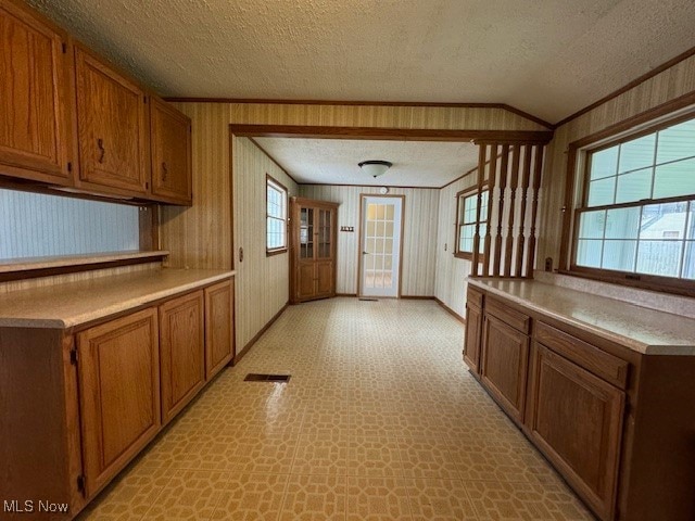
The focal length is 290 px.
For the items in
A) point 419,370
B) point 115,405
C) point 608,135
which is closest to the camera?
point 115,405

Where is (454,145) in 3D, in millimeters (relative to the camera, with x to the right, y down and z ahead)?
(1199, -1285, 3271)

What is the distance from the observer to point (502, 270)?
319cm

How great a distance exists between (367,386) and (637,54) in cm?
283

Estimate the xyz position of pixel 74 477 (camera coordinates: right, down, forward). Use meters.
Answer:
(-1.14, 0.91, 1.22)

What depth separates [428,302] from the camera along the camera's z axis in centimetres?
586

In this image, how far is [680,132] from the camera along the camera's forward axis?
1.67 metres

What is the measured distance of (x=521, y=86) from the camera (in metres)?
2.22

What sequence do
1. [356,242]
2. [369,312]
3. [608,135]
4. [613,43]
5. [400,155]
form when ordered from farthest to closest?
[356,242] → [369,312] → [400,155] → [608,135] → [613,43]

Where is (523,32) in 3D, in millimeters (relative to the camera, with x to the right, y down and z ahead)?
(1012, -1311, 1673)

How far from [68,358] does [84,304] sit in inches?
10.2

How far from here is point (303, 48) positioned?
73.3 inches

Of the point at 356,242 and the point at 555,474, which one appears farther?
the point at 356,242

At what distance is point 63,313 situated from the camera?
1177 millimetres

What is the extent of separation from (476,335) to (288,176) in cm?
395

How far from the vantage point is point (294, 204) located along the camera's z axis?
512cm

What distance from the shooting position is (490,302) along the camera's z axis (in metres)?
2.37

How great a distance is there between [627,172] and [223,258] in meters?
3.22

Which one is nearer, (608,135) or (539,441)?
(539,441)

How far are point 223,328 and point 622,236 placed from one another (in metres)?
3.15

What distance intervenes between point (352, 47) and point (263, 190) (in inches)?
85.3

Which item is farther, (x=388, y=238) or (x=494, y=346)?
(x=388, y=238)

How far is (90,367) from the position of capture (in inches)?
49.4
